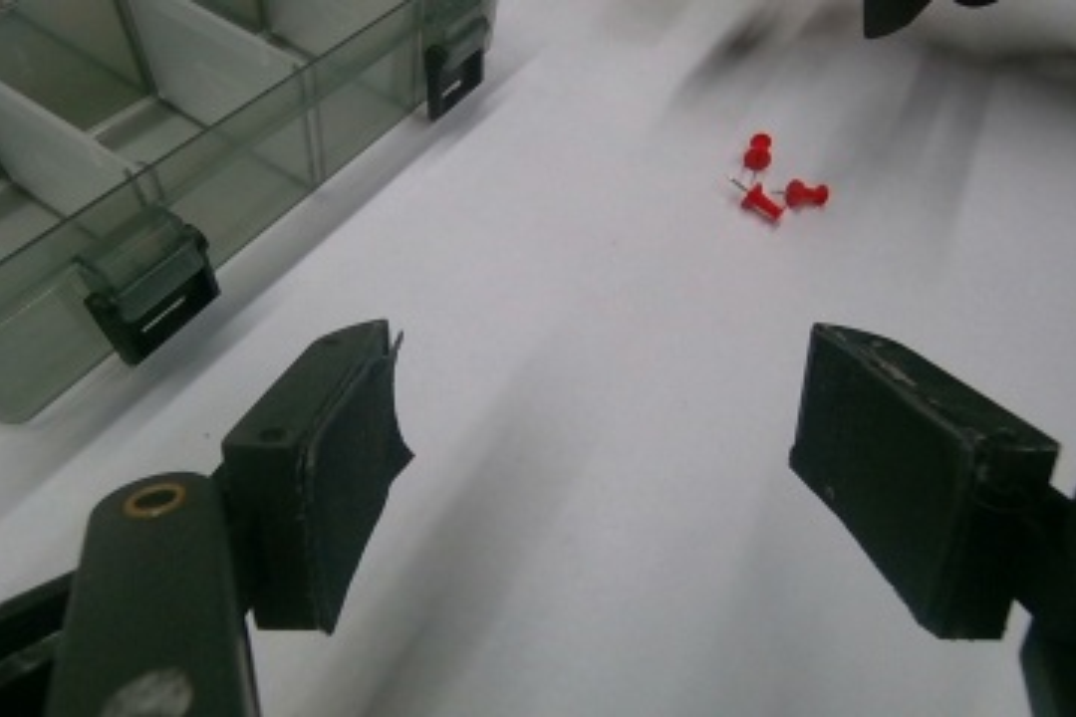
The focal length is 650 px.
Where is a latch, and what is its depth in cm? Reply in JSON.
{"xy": [150, 276], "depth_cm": 13.5}
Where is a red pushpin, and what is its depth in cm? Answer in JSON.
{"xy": [802, 195], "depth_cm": 22.2}
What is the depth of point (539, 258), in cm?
19.3
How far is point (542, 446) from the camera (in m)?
0.160
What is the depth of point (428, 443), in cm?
15.5
